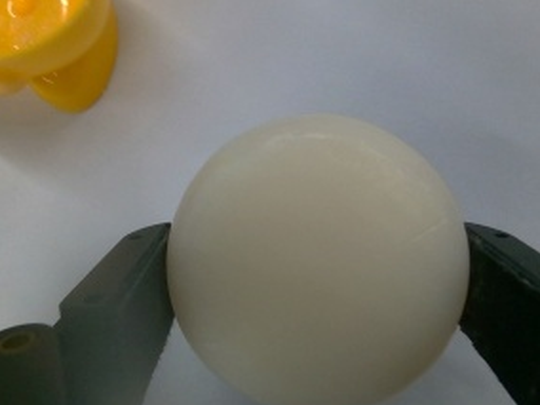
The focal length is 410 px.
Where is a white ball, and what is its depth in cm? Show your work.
Pixel: (318, 242)
Edges: (172, 293), (465, 234)
Span in the image = √((465 − 172)² + (293 − 234)²) = 299 px
Physical span ≈ 5.8 cm
Distance from the camera = focal length × physical span ÷ span in the image = 410 × 5.8 ÷ 299 = 8.0 cm
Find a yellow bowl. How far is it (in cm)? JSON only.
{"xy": [12, 40], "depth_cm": 10.5}
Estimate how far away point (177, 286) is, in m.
0.08
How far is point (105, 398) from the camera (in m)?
0.07
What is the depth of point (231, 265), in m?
0.08
